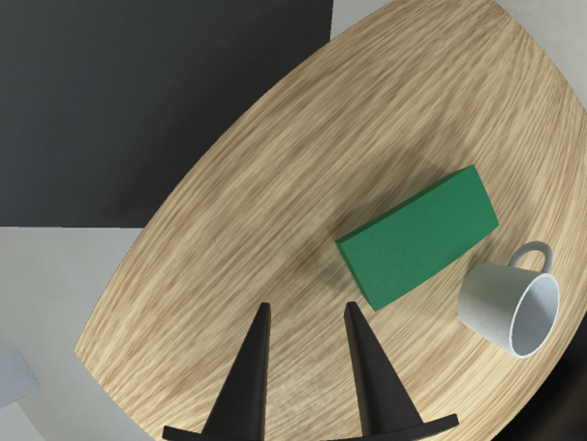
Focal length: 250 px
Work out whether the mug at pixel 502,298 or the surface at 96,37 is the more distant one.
surface at 96,37
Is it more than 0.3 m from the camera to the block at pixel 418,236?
no
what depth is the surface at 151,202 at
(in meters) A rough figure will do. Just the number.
0.73
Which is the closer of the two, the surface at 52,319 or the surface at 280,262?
surface at 280,262
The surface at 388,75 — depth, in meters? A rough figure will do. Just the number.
0.23
